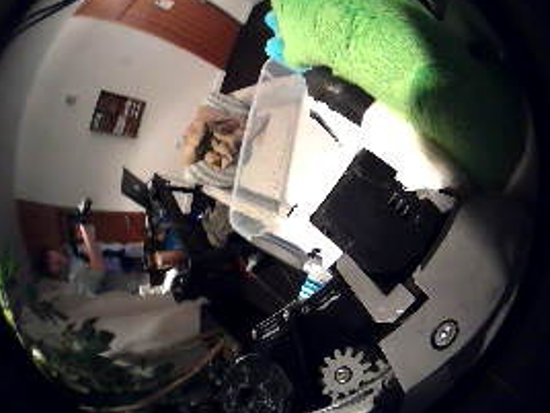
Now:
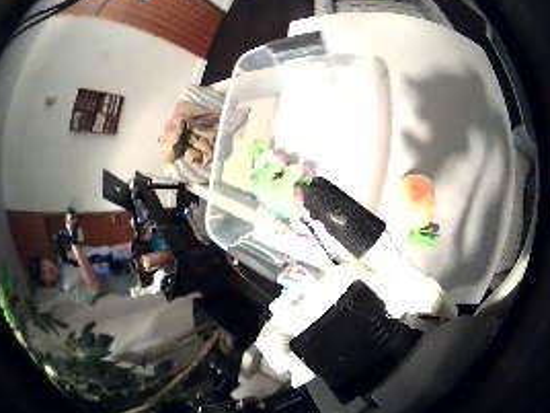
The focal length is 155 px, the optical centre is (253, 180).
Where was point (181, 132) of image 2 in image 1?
[203, 135]
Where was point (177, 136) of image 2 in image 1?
[199, 138]
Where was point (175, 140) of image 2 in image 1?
[197, 142]
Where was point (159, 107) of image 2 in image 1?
[178, 115]
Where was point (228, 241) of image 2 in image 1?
[253, 231]
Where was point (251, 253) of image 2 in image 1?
[276, 243]
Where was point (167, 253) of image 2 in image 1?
[181, 252]
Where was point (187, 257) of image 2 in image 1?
[201, 258]
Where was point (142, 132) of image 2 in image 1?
[161, 137]
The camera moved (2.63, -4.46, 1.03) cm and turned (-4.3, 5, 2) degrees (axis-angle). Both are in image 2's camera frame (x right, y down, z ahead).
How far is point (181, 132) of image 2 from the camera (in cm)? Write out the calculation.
Match in image 1: (203, 135)
Lens distortion: too large to triangulate
Depth by eye ≈ 79.5 cm
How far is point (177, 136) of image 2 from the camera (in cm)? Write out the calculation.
Match in image 1: (199, 138)
Lens distortion: too large to triangulate
Depth by eye ≈ 78.6 cm
